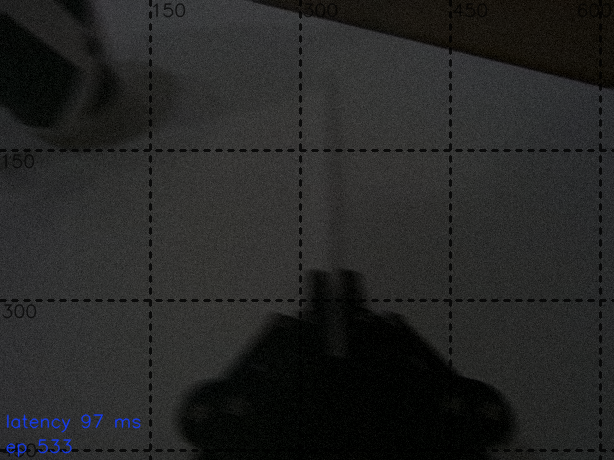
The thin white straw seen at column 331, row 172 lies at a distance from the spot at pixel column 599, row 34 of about 196 millimetres.
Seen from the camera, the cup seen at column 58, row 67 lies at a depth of 194 millimetres.
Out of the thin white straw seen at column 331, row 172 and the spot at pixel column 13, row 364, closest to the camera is the spot at pixel column 13, row 364.
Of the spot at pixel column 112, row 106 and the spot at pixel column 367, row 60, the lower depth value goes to the spot at pixel column 112, row 106.
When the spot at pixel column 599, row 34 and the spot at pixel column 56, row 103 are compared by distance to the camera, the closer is the spot at pixel column 56, row 103.
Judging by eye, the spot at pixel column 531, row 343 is 172 millimetres from the camera.
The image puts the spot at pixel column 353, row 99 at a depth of 257 millimetres.
